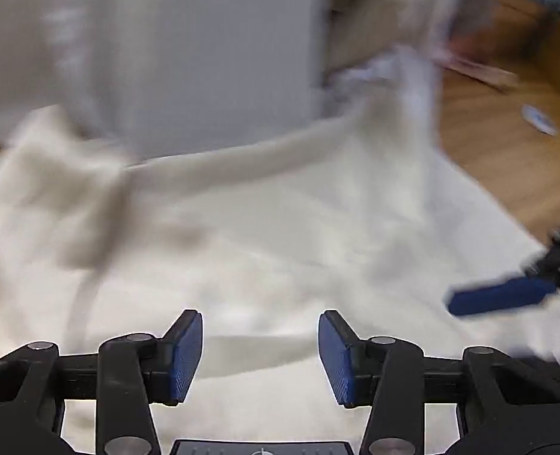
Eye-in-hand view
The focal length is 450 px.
How far is pixel x=437, y=274 from me, looking through this camera in cm? Reply in plain English.
=> By my estimate, pixel x=437, y=274 is 31.5 cm from the camera.
distance camera pixel x=172, y=68
(Unit: cm) Reply in plain English.
=> The camera sees pixel x=172, y=68 at a depth of 26.9 cm.
Given 10 cm, is pixel x=50, y=157 nearer the camera than that? True or false?
=> False
Depth estimate for pixel x=252, y=159, please. (Unit: cm) Reply in plain English.
=> Looking through the camera, pixel x=252, y=159 is about 32.0 cm away.
what is distance of pixel x=38, y=390 to the camera
(Unit: cm) Reply in plain English.
=> Pixel x=38, y=390 appears at a camera distance of 7.0 cm.
Could you work out the distance between pixel x=38, y=390 and pixel x=437, y=274 in cm? Reply in plain English.
=> The direct distance between pixel x=38, y=390 and pixel x=437, y=274 works out to 29.2 cm.
please estimate depth for pixel x=501, y=217
(Unit: cm) Reply in plain English.
=> Measured from the camera, pixel x=501, y=217 is 38.6 cm away.
